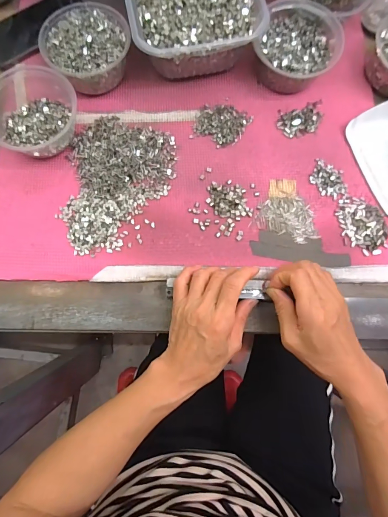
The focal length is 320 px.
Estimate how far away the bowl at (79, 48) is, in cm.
43.7
